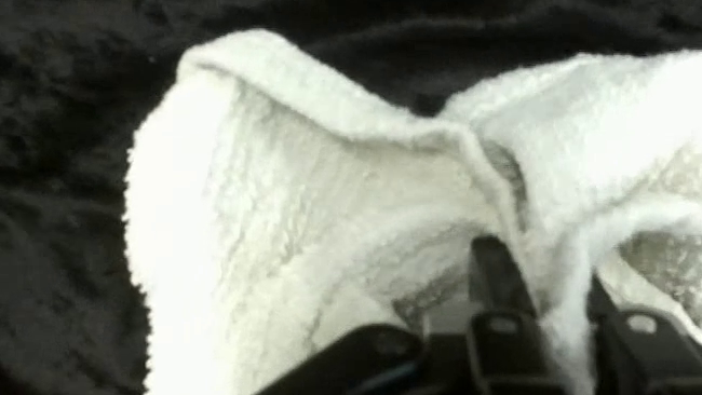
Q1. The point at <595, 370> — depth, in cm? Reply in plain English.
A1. The point at <595, 370> appears at a camera distance of 13.1 cm.

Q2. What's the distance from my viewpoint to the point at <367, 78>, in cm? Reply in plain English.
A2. In this image, the depth of the point at <367, 78> is roughly 18.7 cm.

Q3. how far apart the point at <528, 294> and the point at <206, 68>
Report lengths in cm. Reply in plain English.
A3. The point at <528, 294> and the point at <206, 68> are 8.4 cm apart.

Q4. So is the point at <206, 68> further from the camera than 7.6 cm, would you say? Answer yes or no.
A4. Yes

